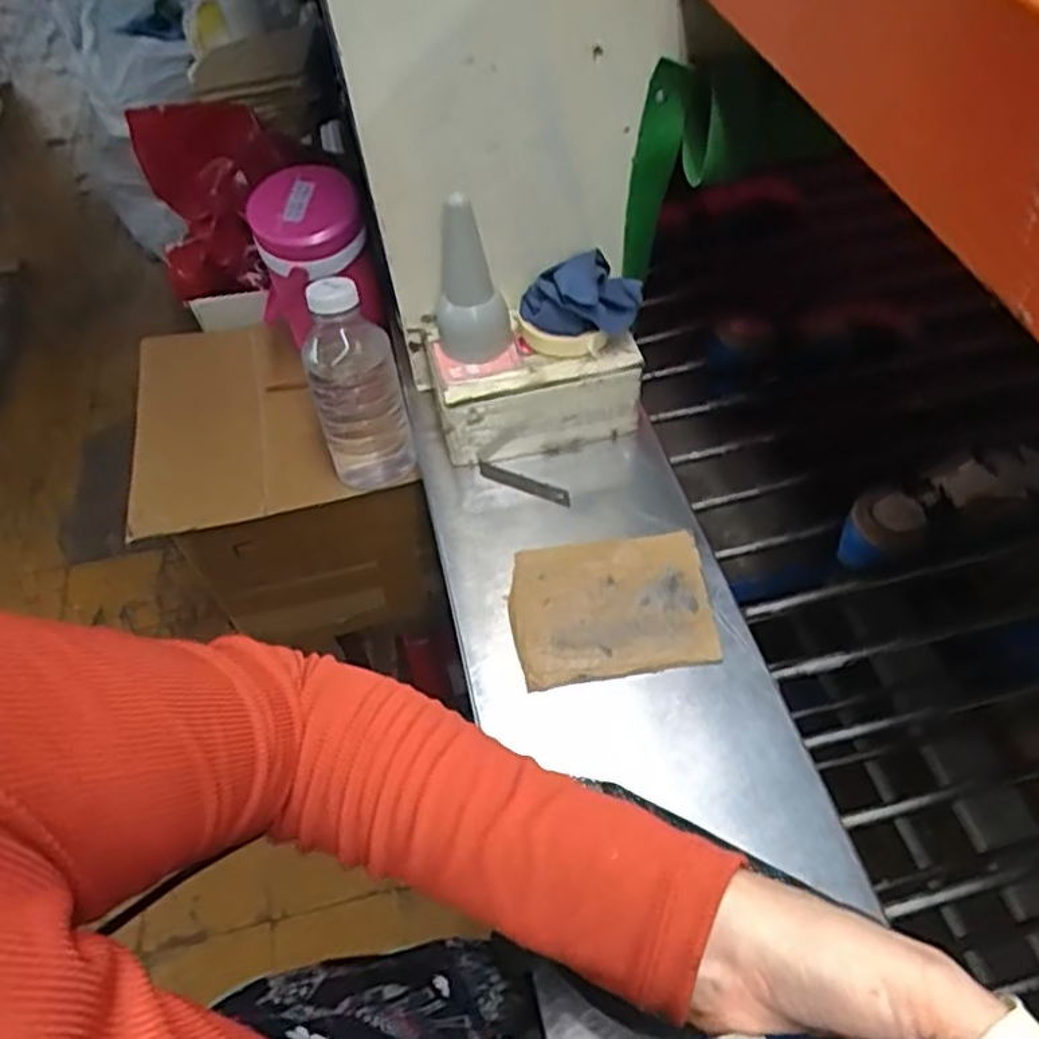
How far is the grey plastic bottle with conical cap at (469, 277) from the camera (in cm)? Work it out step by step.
Edges: (449, 196), (483, 363)
Actual size ≈ 15.2 cm
Size in pixels = √((483 - 449)² + (363 - 196)²) = 170 px
Focal length ≈ 800 px
Distance from the camera = focal length · actual size / size in pixels = 800 · 15.2 / 170 = 71.5 cm
